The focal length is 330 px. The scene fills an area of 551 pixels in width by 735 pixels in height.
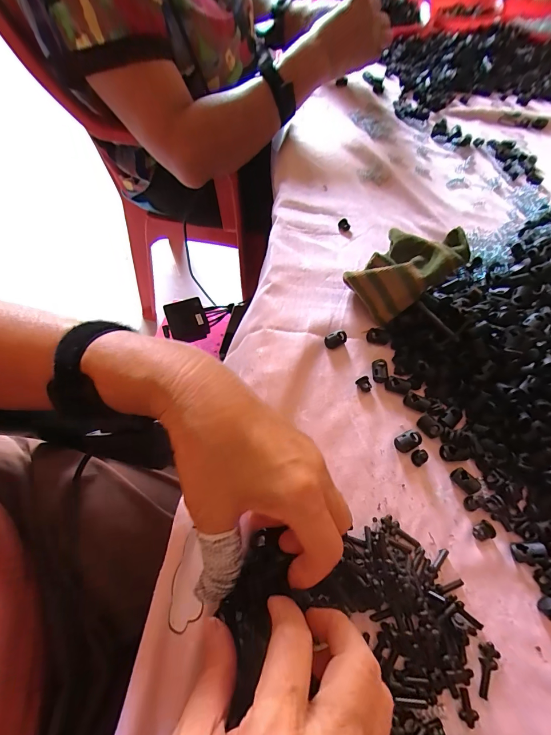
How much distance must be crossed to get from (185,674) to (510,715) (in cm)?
19.6

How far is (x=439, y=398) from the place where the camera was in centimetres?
30.0

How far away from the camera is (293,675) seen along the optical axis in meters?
0.148

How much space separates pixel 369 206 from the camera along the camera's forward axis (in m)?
0.434

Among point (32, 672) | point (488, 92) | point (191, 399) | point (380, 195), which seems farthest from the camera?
point (488, 92)

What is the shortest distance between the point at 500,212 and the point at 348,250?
0.707 ft

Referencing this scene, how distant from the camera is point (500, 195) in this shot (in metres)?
0.456

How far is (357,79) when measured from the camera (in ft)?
1.920

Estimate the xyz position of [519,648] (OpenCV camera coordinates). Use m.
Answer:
(0.158, 0.183, 0.215)

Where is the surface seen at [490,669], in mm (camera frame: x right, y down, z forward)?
(134, 189, 207)

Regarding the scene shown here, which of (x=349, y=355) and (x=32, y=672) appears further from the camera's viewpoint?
(x=349, y=355)

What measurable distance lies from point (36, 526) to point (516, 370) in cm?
40.9

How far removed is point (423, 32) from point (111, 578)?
102.7 centimetres

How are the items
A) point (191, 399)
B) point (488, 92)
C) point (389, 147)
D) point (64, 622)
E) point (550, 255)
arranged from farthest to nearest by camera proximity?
point (488, 92) > point (389, 147) > point (550, 255) > point (64, 622) > point (191, 399)

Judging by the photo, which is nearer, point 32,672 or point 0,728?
point 0,728

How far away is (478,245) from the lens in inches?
15.46

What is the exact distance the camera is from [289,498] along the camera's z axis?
0.554ft

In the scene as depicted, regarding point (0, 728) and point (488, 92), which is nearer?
point (0, 728)

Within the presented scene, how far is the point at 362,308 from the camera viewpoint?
0.343m

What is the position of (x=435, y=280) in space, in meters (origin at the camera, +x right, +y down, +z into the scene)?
(0.145, -0.078, 0.308)

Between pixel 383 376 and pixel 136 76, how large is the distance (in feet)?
1.429

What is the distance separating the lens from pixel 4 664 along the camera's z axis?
184mm

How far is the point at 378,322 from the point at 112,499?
0.291 m
